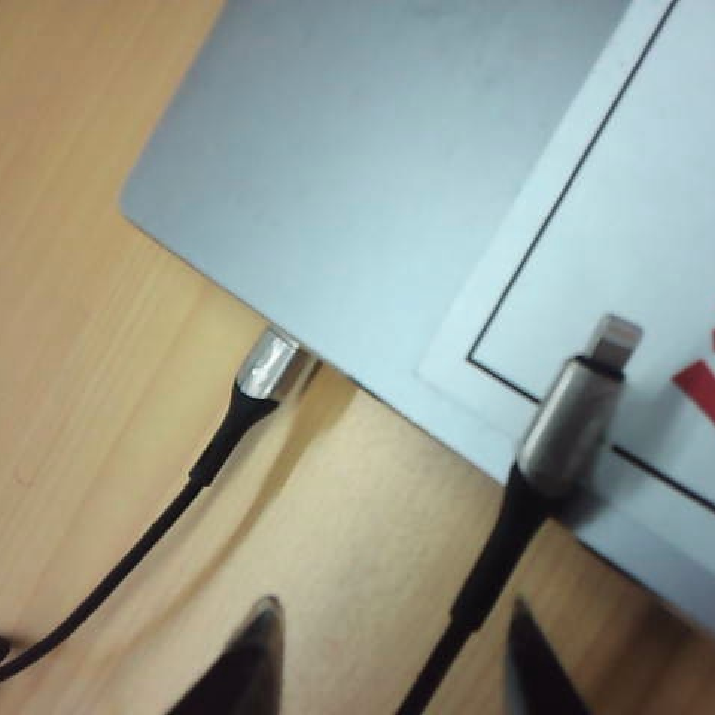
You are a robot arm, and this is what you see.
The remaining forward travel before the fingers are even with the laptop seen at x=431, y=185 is 6.9 centimeters.
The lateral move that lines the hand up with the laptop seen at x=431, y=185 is 0.4 centimeters right.
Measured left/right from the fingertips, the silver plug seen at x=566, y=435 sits 2.4 centimeters right.
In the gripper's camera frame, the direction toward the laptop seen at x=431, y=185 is up.
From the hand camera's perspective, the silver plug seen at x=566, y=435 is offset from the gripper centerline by 2.5 centimeters up.
